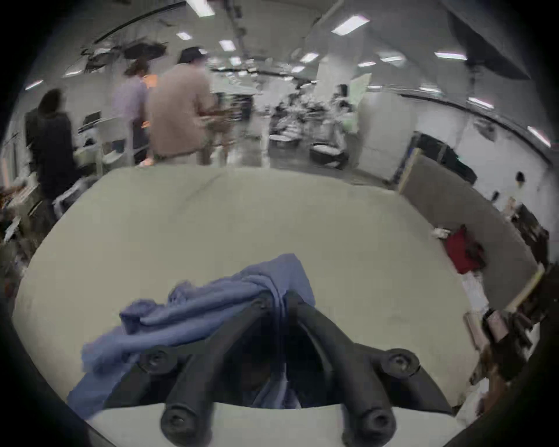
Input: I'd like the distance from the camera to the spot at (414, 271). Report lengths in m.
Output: 0.444
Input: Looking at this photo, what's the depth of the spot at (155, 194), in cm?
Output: 51.6
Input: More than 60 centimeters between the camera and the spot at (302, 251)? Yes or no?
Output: no
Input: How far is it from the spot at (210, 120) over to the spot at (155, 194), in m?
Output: 0.892
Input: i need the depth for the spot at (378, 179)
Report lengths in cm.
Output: 297.5
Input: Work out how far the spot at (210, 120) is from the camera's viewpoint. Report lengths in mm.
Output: 1064
